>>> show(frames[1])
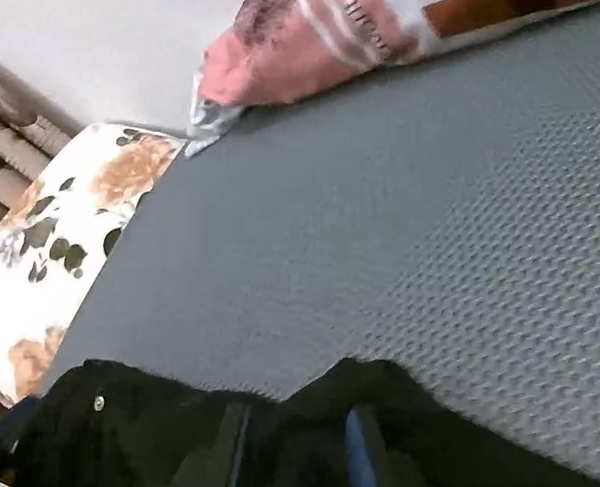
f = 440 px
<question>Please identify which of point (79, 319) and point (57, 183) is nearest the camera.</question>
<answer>Point (79, 319)</answer>
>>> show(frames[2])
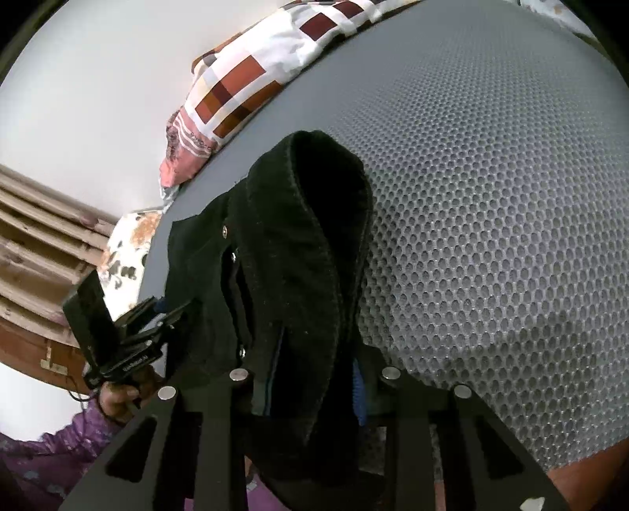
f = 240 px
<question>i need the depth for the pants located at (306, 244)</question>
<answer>4 in</answer>
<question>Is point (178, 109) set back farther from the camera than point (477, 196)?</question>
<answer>Yes</answer>
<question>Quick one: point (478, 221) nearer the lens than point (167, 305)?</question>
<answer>Yes</answer>
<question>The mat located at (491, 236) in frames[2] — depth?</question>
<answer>4 in</answer>
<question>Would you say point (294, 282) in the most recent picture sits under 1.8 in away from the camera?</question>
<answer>No</answer>
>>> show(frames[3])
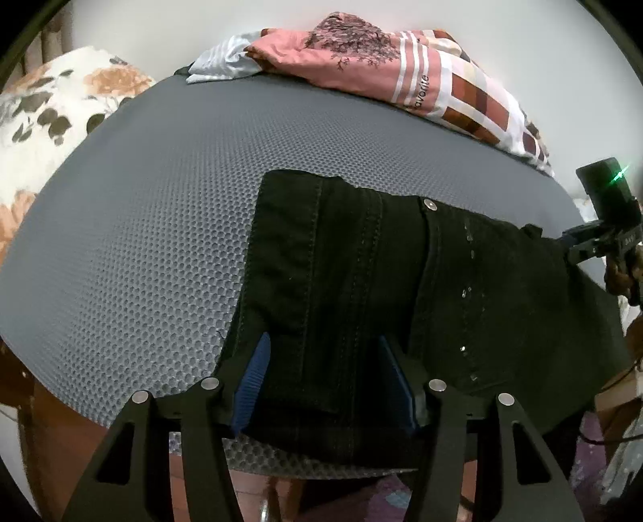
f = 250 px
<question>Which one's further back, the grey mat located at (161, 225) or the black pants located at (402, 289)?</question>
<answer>The grey mat</answer>
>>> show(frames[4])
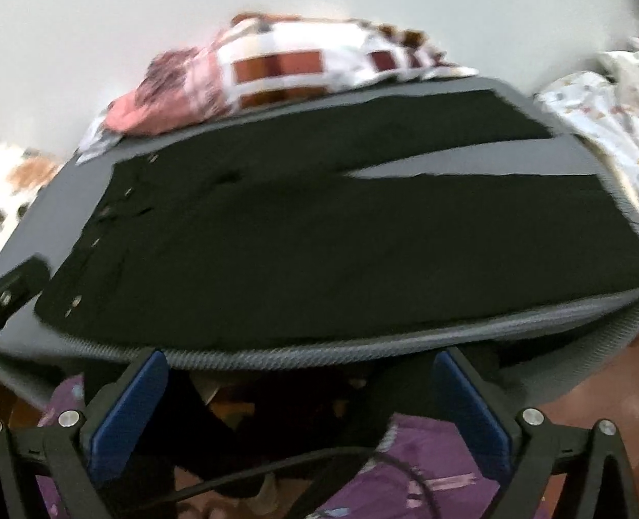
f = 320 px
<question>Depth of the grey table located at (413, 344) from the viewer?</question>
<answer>9 in</answer>
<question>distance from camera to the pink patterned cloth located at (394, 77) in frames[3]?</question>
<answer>12 in</answer>
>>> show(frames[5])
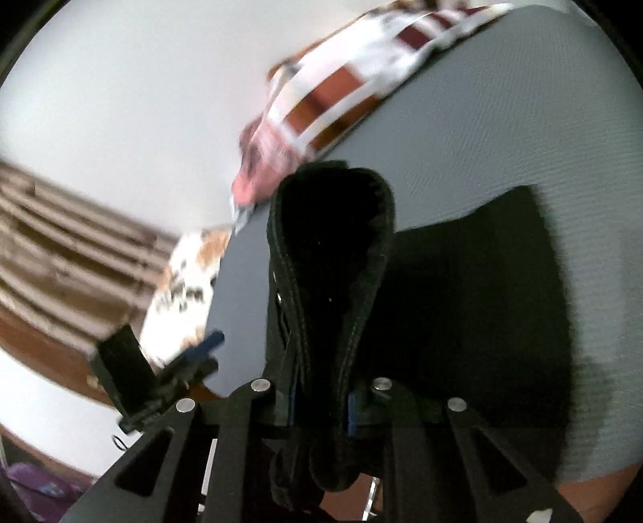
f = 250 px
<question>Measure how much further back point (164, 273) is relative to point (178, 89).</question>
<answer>18 in</answer>
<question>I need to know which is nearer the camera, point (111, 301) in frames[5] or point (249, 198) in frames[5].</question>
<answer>Point (249, 198) in frames[5]</answer>
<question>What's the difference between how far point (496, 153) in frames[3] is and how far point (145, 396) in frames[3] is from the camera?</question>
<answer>13 in</answer>
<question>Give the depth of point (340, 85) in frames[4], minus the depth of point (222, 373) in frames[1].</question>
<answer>11 in</answer>
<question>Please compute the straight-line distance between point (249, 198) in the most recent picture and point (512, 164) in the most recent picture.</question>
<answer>24 in</answer>
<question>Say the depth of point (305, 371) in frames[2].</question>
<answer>4 in</answer>
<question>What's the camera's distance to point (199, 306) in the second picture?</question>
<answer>8 in</answer>
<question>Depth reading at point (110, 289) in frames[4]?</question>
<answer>11 in</answer>
